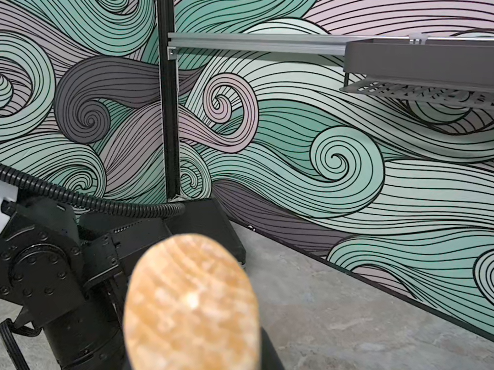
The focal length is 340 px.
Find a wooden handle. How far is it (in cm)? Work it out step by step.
Position in the image: (191, 317)
Edges: (126, 347), (259, 347)
Apparent size = 259 - 126 = 133 px
True size ~ 2.6 cm
Distance = focal length * true size / apparent size = 340 * 2.6 / 133 = 6.6 cm
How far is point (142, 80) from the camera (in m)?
0.826
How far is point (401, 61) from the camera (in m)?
0.402
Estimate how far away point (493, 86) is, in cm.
34.7
